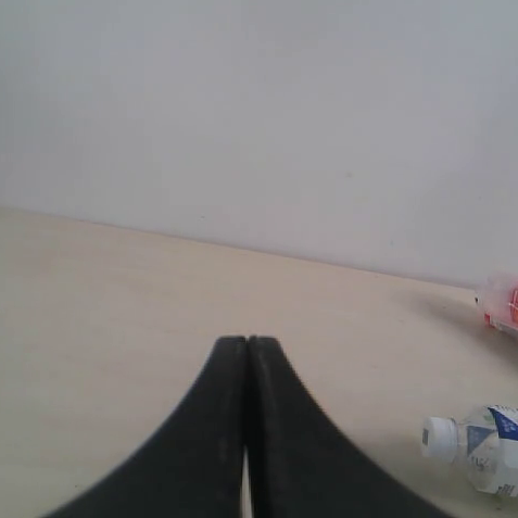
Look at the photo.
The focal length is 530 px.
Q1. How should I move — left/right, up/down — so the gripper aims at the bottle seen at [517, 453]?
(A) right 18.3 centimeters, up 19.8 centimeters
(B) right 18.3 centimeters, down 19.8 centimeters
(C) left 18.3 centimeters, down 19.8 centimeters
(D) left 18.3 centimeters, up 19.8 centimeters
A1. B

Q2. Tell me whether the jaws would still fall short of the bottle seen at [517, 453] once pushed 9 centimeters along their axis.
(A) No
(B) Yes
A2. B

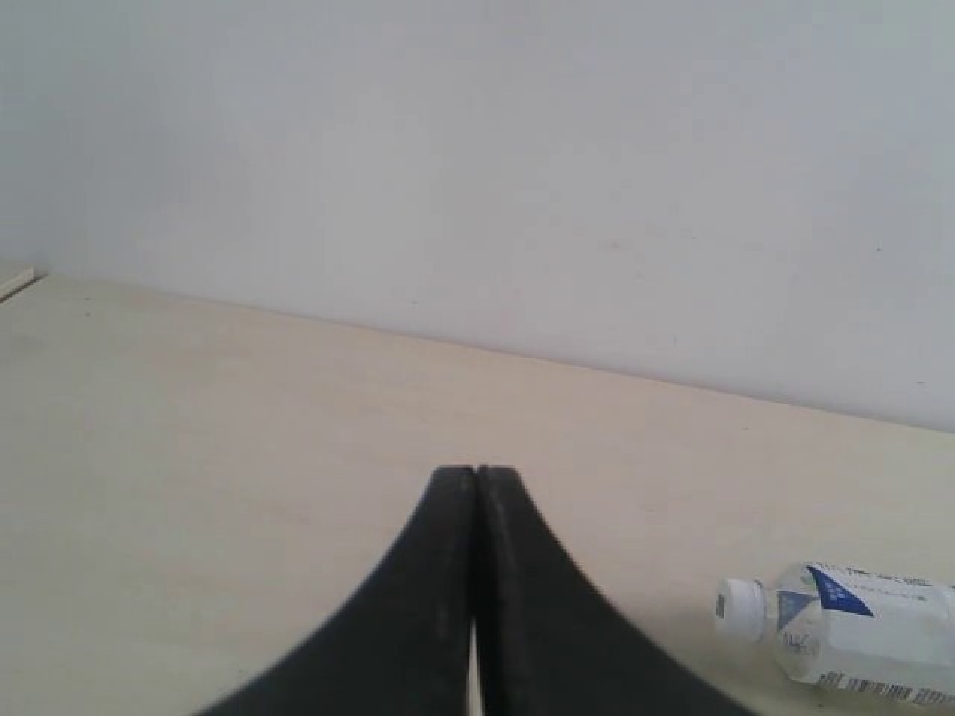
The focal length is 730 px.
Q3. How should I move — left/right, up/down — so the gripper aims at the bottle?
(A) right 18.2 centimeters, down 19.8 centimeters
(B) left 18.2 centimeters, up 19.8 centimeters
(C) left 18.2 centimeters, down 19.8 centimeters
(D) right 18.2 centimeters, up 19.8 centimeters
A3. A

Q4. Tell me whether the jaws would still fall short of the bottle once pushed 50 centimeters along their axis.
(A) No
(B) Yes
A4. A

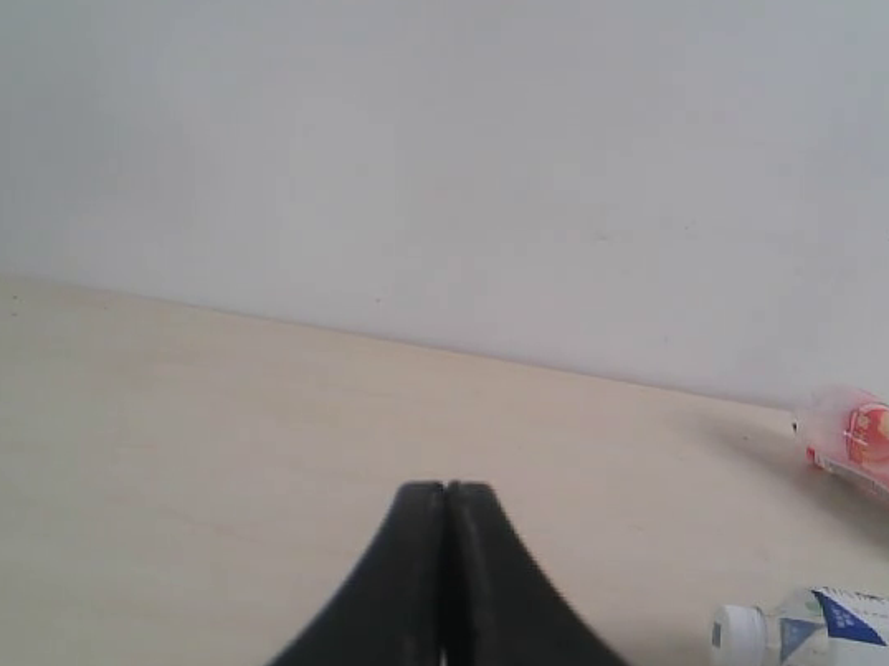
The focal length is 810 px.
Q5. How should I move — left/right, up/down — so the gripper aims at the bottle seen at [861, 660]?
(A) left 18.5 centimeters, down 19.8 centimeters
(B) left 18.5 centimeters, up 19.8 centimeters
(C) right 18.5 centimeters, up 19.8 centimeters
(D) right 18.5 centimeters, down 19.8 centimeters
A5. D

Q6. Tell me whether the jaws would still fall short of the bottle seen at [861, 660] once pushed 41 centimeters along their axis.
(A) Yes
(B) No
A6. B

